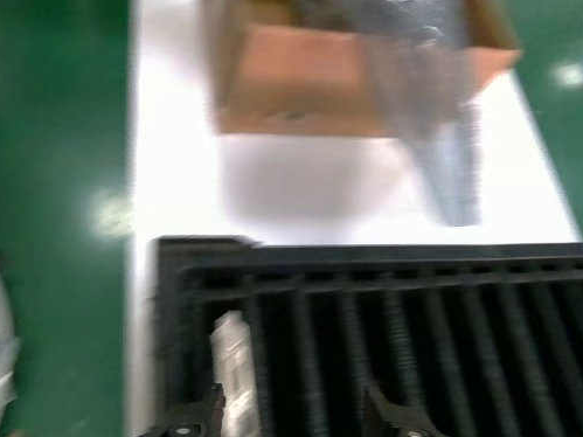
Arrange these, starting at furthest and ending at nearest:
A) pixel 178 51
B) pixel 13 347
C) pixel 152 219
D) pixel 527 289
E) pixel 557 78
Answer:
pixel 557 78 → pixel 178 51 → pixel 152 219 → pixel 527 289 → pixel 13 347

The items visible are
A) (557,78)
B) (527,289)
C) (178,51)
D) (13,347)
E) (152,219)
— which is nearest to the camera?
(13,347)

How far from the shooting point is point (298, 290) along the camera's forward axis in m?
0.36

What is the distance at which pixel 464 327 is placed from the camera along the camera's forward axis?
1.308ft

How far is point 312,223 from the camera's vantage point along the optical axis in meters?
0.53

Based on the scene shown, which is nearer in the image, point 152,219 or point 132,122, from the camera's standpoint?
point 152,219

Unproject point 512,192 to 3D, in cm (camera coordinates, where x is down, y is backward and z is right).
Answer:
(-3.6, -64.8, 30.6)

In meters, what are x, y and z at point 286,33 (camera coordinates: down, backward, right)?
(-0.172, -0.428, -0.005)

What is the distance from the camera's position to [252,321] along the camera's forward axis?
0.33 meters

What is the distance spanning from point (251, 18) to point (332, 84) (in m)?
0.23

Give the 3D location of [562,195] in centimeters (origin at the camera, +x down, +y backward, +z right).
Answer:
(-3.3, -68.0, 39.3)

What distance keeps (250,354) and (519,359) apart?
23.3 centimetres

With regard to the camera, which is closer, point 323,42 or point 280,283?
point 280,283

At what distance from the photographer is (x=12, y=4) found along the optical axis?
550 mm

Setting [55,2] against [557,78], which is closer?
[55,2]

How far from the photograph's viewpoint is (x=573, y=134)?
0.76 metres

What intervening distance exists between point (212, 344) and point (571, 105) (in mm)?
764

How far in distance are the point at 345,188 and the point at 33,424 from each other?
1.321 ft

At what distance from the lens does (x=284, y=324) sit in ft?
1.18

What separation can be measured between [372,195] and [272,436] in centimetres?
32.8

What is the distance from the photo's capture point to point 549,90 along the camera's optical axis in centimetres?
79.4

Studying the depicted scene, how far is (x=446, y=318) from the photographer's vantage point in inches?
16.25

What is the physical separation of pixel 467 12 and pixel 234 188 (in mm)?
361
